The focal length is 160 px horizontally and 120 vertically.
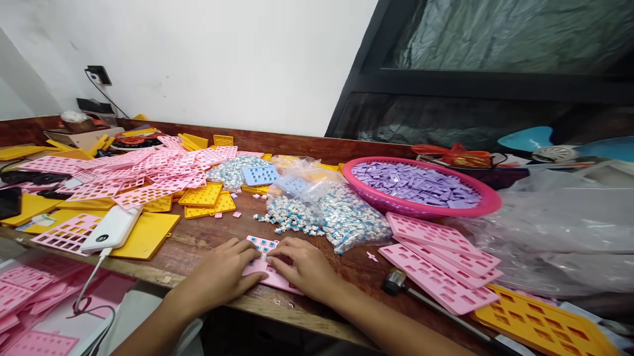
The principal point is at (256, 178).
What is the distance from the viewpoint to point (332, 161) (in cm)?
73.2

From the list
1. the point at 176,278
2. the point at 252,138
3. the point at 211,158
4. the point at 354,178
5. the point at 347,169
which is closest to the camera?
the point at 176,278

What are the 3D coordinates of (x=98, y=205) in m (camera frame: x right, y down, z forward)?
(-0.434, 0.097, 0.432)

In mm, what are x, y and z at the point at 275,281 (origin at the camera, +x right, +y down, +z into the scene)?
(35, 248, 285)

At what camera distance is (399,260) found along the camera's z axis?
332 millimetres

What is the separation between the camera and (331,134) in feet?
2.233

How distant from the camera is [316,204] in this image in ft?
1.507

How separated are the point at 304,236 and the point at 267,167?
320mm

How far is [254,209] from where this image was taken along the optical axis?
1.548ft

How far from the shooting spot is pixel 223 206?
0.476 metres

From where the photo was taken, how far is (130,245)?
33.5cm

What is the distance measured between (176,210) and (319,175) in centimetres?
52.2

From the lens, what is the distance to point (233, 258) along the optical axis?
25.3 cm

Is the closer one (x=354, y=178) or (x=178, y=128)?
(x=354, y=178)

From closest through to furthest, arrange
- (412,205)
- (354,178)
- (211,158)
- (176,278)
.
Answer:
(176,278), (412,205), (354,178), (211,158)

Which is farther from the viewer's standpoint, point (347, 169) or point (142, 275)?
point (347, 169)

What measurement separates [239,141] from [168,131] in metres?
0.375

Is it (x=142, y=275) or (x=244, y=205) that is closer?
(x=142, y=275)

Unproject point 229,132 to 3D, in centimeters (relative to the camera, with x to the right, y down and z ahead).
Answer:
(-12.7, -29.7, 75.9)

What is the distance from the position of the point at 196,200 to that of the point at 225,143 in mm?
462

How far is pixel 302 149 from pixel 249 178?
349 millimetres

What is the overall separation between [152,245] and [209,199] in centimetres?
19.8

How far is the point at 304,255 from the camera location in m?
0.258
